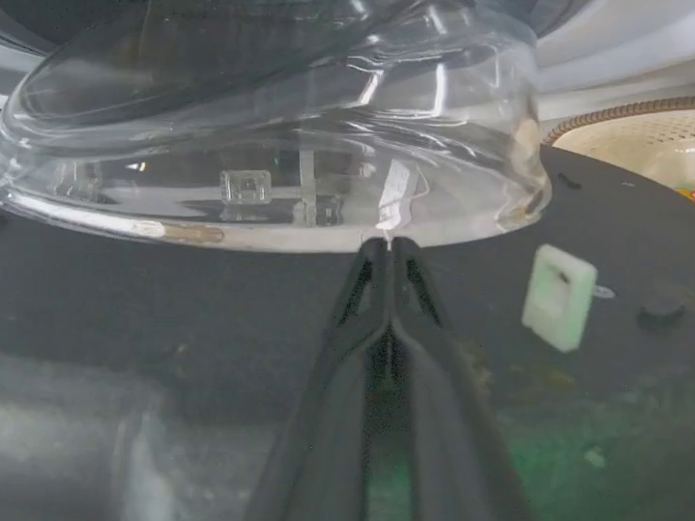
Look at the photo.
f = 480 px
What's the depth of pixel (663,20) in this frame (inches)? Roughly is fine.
8 in.
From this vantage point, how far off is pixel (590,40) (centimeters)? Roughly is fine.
24 cm.
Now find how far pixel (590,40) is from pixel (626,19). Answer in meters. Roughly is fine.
0.03 m.
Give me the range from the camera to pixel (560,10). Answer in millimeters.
203 mm.
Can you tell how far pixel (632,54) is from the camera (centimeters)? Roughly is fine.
26 cm.
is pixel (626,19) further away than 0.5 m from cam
No.
